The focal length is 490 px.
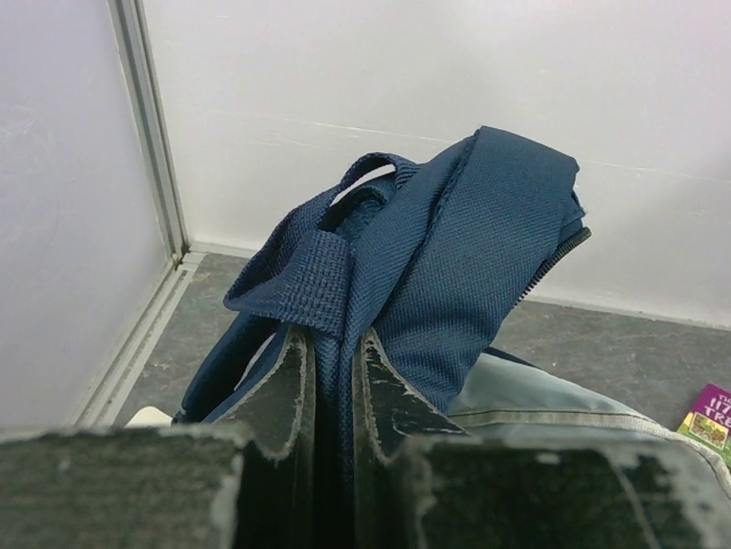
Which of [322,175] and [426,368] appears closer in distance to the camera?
[426,368]

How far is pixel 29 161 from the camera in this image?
49.1 cm

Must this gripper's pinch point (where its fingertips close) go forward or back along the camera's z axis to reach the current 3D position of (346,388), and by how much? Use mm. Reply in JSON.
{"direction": "back", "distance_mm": 52}

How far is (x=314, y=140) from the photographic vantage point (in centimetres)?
70.1

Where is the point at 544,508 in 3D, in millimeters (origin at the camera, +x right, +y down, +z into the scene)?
(11, 15, 32)

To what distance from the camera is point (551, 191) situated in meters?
0.159

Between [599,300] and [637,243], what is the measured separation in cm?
11.6

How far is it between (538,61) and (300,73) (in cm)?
29.4

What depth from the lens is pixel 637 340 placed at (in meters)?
0.763

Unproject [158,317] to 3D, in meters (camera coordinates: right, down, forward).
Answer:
(-0.313, 0.065, 0.730)

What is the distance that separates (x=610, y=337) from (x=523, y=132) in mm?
343

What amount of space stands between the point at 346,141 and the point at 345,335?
610 mm

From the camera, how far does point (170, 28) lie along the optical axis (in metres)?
0.617

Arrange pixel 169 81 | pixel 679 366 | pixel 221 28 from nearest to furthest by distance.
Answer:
pixel 221 28, pixel 169 81, pixel 679 366

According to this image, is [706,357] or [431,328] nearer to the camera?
[431,328]

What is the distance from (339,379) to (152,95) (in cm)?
68.9

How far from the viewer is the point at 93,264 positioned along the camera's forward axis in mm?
628

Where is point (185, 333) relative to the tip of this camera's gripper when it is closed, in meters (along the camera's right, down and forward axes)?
(-0.249, 0.065, 0.543)

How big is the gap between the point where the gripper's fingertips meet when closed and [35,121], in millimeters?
507

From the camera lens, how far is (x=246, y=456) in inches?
1.33

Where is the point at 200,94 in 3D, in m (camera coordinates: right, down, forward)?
(-0.229, -0.249, 0.673)

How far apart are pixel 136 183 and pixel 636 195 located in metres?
0.708

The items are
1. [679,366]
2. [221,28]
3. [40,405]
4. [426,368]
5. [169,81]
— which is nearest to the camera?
[426,368]

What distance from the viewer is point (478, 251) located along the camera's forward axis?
144 mm

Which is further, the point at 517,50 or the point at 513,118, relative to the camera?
the point at 513,118

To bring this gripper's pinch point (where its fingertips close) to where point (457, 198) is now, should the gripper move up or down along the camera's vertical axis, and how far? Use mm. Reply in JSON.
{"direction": "up", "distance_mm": 42}

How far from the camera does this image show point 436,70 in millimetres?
618
